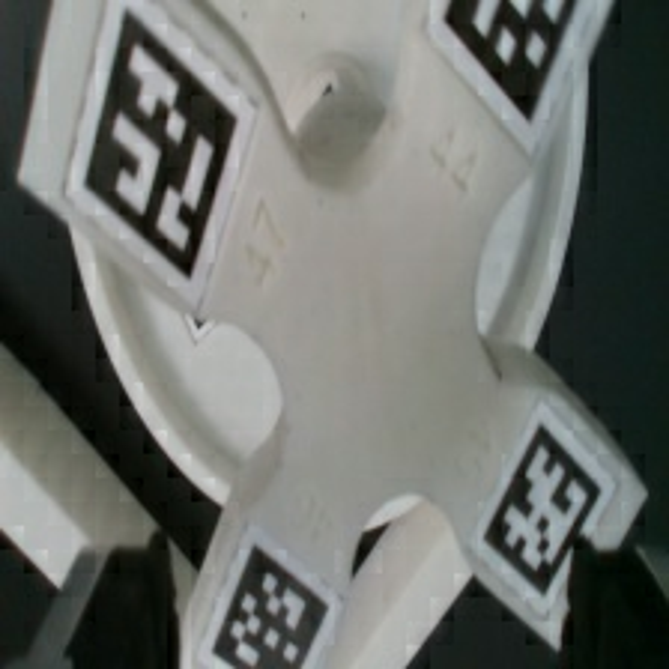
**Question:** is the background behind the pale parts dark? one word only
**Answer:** yes

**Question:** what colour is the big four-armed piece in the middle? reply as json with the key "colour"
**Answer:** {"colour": "white"}

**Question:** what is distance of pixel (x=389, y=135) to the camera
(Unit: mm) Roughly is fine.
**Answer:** 88 mm.

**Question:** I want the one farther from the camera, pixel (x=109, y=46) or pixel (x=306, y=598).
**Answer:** Pixel (x=306, y=598).

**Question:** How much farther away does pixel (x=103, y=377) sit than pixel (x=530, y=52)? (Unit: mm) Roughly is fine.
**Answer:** 133 mm.

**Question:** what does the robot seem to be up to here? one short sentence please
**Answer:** it seems to be lining up with a marker-covered fixture, maybe to grasp or inspect it.

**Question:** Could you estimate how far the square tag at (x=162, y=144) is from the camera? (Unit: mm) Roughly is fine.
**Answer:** 83 mm.

